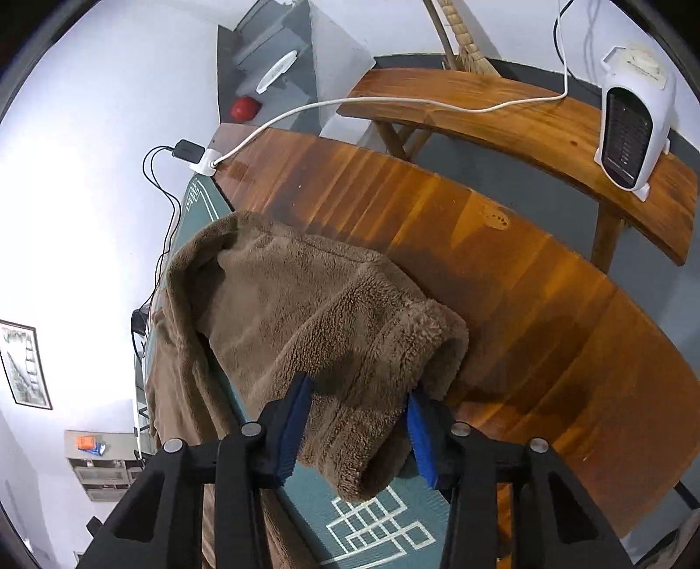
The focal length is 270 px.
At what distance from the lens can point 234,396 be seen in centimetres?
22.8

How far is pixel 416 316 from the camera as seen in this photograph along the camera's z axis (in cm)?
10.2

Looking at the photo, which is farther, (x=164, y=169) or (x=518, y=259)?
(x=164, y=169)

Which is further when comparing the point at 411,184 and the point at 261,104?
the point at 261,104

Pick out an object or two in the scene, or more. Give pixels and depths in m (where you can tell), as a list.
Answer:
- brown fleece sleeve (350, 350): 0.117 m
- white power strip (206, 165): 0.410 m
- white heater (632, 118)
- green mat (381, 521): 0.116 m
- wooden bench (518, 131)
- red ball (245, 108): 1.333 m

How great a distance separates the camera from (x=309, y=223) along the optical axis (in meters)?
0.191

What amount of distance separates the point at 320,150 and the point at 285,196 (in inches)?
2.02

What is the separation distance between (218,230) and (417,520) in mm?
258

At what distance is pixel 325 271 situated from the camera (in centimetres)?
14.6

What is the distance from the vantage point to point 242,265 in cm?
19.4

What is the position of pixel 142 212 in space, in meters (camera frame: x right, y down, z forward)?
(-1.528, -0.696, 1.412)

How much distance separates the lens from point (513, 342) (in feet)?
0.316

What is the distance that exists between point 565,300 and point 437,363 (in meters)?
0.060

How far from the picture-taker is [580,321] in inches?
3.08

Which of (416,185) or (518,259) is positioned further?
(416,185)

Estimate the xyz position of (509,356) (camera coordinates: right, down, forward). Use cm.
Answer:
(6.4, 2.0, 9.7)

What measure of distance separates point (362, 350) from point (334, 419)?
34mm

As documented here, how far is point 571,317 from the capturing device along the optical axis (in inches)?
3.19
